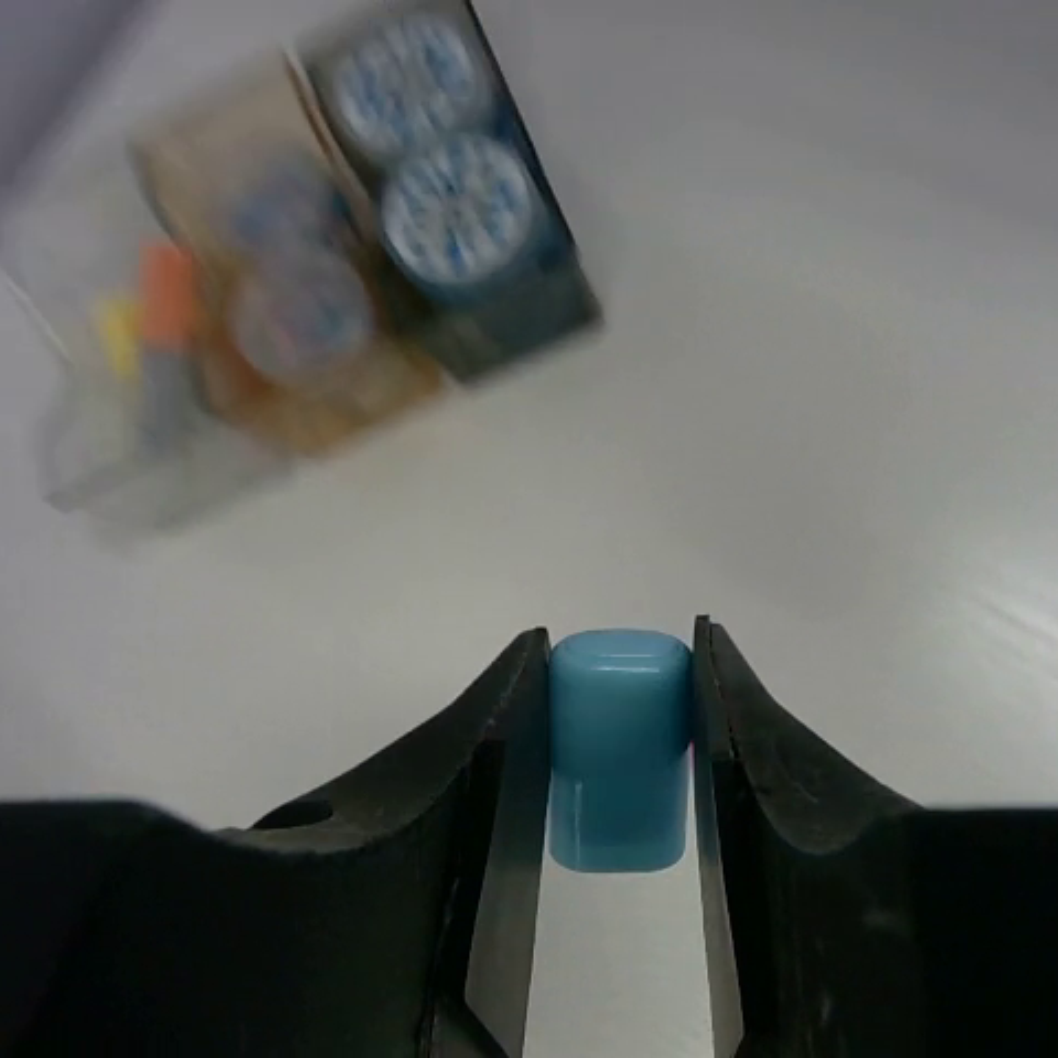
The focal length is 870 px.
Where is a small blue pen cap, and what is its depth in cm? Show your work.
Pixel: (618, 682)
Edges: (618, 872), (621, 631)
Apparent span = sqrt((621 - 618)^2 + (872 - 631)^2) = 241 px
Real span: about 4.0 cm
Depth = focal length * real span / apparent span = 870 * 4.0 / 241 = 14.4 cm
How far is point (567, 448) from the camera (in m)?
0.385
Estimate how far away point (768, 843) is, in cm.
6.4
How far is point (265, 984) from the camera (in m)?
0.045
